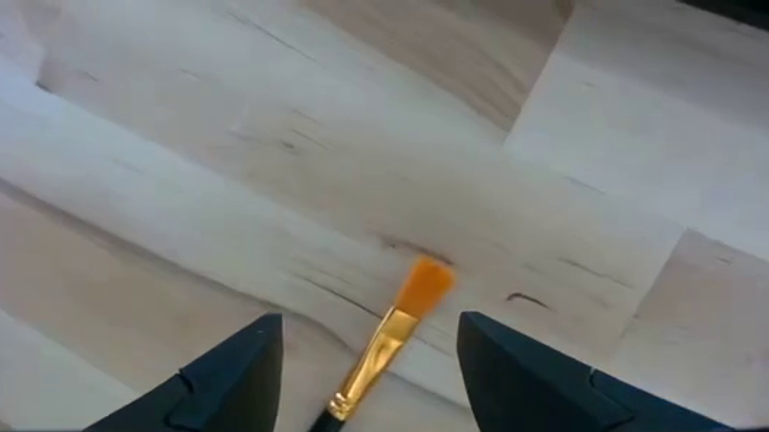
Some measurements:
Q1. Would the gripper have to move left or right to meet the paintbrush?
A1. right

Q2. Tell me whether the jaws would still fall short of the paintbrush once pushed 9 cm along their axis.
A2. Nope

